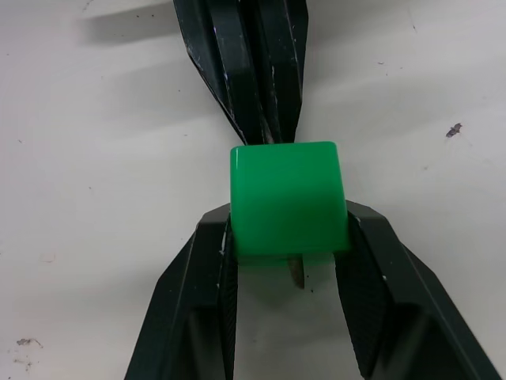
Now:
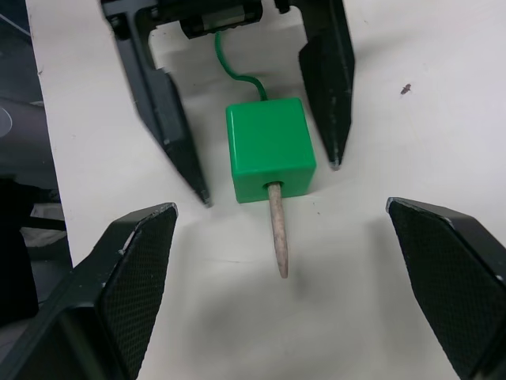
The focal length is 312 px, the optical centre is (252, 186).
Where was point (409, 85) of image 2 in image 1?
[459, 126]
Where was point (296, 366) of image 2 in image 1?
out of view
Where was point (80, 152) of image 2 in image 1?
[25, 161]
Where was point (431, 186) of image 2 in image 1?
[465, 272]
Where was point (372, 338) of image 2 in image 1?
out of view
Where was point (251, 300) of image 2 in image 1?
out of view
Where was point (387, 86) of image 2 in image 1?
[429, 121]
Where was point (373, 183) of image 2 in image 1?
hidden
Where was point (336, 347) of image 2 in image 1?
out of view
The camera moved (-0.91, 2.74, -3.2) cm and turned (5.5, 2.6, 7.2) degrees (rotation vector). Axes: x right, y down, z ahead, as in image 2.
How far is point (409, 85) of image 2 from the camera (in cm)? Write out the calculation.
Match in image 1: (459, 126)
Lens distortion: small
Corrected for the turn = (459, 126) rotated by (-5.5, -2.6, -7.2) degrees = (429, 134)
Disparity in y = 134 - 85 = 49 px
Pixels from centre = 134 - 186 = -52 px
Depth = (focal length × move down - pixels from centre × move ahead) / disparity = (312 × 2.74 - (-52) × (-3.2)) / 49 = (854.88 - 166.4) / 49 = 688.48 / 49 = 14.1 cm
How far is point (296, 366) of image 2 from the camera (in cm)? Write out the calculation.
Match in image 1: out of view, so can't triangulate
Estimated depth ≈ 10.6 cm
